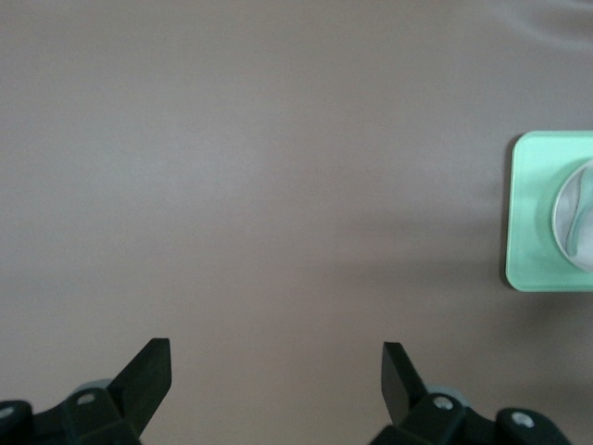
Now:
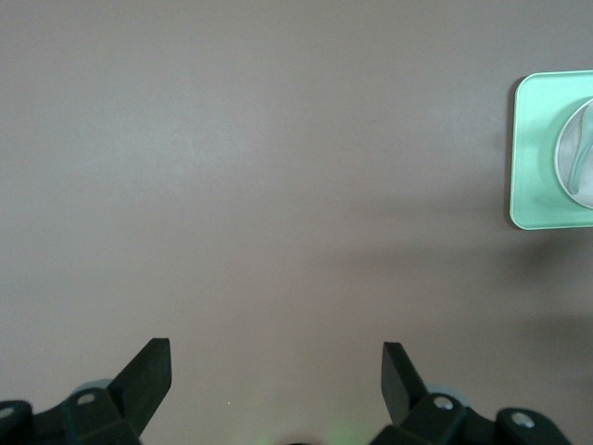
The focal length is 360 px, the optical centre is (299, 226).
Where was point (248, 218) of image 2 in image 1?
[231, 262]
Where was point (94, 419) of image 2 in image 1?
on the gripper
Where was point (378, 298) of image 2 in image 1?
[364, 353]
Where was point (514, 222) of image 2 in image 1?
[510, 282]
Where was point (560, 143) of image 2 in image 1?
[558, 202]
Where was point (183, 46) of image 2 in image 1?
[174, 83]
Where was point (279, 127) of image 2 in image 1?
[268, 170]
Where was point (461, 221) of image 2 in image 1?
[455, 276]
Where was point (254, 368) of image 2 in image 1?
[228, 422]
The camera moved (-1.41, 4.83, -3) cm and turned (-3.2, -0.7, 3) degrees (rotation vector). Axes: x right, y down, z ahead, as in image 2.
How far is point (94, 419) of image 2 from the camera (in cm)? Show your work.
Match in image 1: it moves with the camera, so can't triangulate
Depth ≈ 9.5 cm
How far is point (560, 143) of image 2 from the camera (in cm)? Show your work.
Match in image 1: (558, 202)
Lens distortion: small
With the camera's turn undone = (558, 202) rotated by (3.2, 0.7, -3) degrees = (564, 168)
Shift in y = 168 − 143 = 25 px
Pixels from centre = 168 − 226 = -58 px
Depth = (focal length × move down − pixels from centre × move ahead) / shift = (360 × 4.83 − (-58) × (-3)) / 25 = (1738.8 − 174) / 25 = 1564.8 / 25 = 62.6 cm
